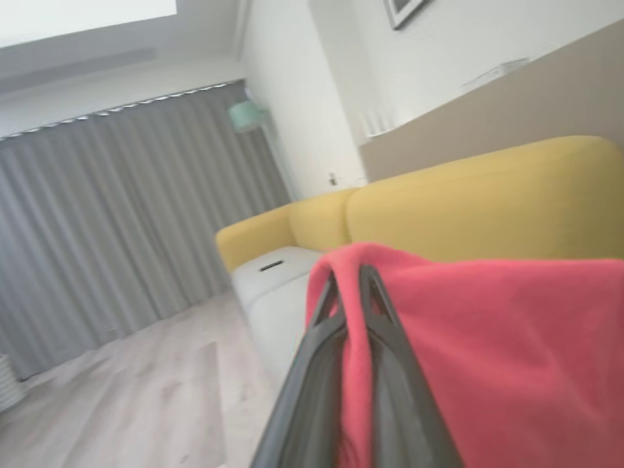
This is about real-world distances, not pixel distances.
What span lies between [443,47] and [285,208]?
1.89m

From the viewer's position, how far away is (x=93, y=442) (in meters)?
1.54

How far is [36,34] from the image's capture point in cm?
234.9

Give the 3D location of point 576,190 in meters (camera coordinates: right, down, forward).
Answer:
(0.551, -0.093, 0.594)

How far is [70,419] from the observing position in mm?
1894

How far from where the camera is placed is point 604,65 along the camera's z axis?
66.0cm

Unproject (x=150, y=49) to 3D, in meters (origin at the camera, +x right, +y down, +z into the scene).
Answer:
(-1.496, -1.719, 3.165)

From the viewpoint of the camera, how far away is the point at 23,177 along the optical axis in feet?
10.44

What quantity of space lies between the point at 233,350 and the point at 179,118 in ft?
8.77

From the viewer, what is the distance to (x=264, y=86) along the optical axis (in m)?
3.15

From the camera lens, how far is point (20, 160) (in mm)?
3171

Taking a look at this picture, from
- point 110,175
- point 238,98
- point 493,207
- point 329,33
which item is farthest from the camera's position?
point 238,98

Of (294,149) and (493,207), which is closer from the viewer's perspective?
(493,207)

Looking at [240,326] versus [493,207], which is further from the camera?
[240,326]

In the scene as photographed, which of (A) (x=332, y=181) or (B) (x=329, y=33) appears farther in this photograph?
(A) (x=332, y=181)

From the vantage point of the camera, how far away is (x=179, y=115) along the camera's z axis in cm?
358.0

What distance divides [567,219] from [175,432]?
161.6 cm

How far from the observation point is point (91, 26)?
2.47 meters

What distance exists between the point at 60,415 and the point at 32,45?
2.68 meters

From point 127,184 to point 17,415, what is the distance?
2.11m

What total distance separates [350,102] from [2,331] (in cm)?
376.3

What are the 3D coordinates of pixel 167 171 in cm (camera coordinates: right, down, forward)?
(-149.8, -65.3, 353.8)

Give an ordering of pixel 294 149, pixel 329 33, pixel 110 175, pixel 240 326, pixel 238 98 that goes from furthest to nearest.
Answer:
pixel 238 98, pixel 110 175, pixel 294 149, pixel 240 326, pixel 329 33
